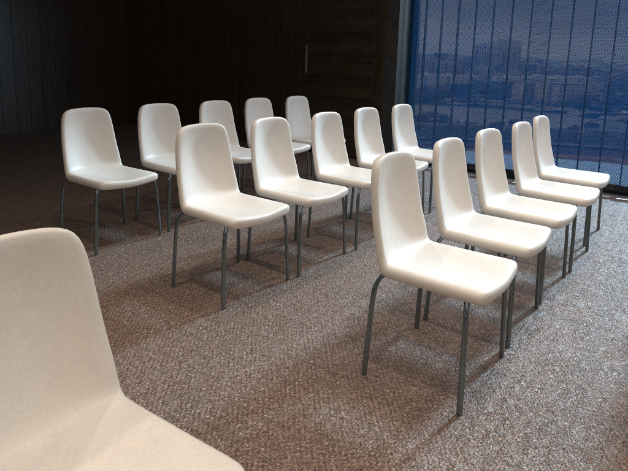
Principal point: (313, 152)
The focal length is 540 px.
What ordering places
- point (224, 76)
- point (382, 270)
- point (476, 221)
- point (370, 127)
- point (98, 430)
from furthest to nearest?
point (224, 76) > point (370, 127) > point (476, 221) > point (382, 270) > point (98, 430)

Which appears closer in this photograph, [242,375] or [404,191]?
[242,375]

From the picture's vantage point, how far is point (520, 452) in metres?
1.81

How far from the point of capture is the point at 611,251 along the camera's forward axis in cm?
384

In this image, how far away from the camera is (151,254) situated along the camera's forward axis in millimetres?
3492

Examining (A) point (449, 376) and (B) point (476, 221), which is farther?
(B) point (476, 221)

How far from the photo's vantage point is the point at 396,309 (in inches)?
111

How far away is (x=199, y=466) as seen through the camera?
3.54 feet

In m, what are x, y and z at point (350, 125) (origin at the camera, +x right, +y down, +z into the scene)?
(0.48, -0.36, 7.12)

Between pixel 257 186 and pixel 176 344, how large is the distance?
1.19 m

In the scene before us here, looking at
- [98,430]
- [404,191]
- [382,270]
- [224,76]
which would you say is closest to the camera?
[98,430]

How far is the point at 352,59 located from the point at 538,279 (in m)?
4.58

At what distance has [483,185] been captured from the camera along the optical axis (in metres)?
3.17

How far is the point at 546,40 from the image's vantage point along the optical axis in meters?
5.73

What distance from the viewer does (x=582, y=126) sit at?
560 cm

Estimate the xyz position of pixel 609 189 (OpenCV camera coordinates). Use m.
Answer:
(3.04, 0.38, 5.53)

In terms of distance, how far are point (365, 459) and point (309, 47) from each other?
609 cm

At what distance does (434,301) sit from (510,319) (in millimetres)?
537

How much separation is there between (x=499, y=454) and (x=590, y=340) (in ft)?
3.44

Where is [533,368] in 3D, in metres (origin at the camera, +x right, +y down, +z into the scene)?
(0.95, 0.93, 2.32)

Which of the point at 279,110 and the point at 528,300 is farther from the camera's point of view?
the point at 279,110

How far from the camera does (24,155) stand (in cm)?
665

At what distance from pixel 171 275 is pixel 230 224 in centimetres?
73
